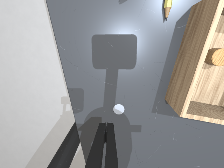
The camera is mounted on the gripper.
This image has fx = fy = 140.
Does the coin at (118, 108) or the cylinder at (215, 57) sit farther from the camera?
The coin is the farther one.
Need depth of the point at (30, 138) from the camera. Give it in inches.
The camera is 53.0 in from the point at (30, 138).
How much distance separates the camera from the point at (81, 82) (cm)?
Around 22.8 cm.
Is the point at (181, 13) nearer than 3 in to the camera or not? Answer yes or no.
No.
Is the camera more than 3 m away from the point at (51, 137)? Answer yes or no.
No.
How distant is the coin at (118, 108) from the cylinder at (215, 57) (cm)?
Around 15.9 cm, point to point.
